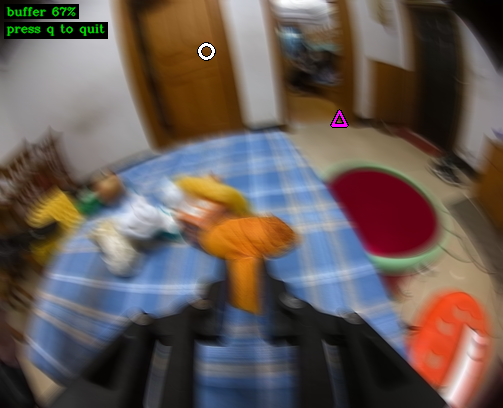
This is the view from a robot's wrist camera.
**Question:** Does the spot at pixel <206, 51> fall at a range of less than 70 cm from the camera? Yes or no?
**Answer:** No.

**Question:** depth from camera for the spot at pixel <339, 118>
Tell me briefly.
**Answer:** 213.8 cm, roughly.

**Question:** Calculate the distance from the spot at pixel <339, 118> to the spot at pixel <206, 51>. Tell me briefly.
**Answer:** Roughly 182.4 cm in a straight line.

